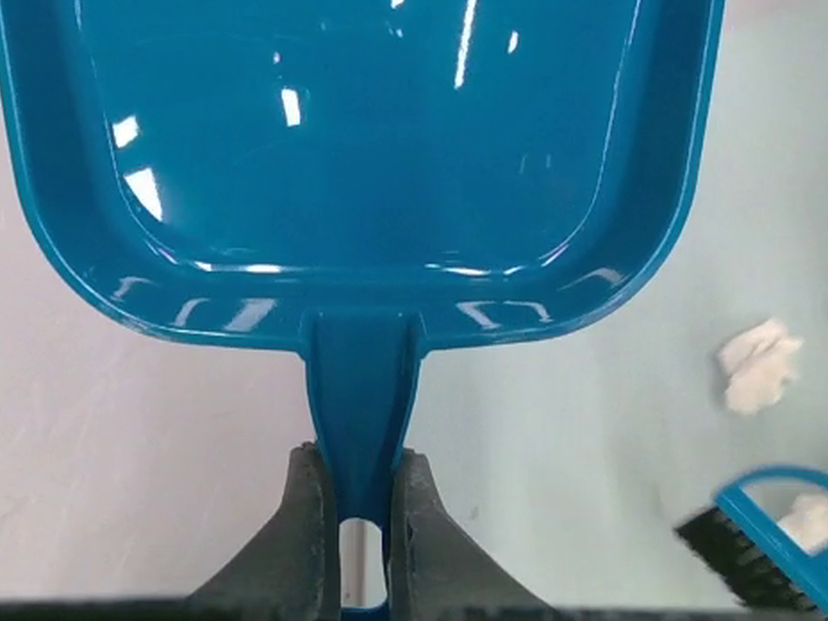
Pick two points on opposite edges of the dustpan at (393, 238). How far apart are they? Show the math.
Physical span ≈ 10.5 cm
Opposite edges: (36, 238), (677, 238)
Span in the image = 677 - 36 = 641 px
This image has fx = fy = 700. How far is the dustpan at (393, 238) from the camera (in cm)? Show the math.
Depth = focal length · physical span / span in the image = 700 · 10.5 / 641 = 11.5 cm
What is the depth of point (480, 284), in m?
0.127
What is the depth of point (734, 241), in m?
0.503
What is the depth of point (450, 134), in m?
0.124
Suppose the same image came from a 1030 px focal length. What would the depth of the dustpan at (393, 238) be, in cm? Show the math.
Depth = focal length · physical span / span in the image = 1030 · 10.5 / 641 = 16.9 cm
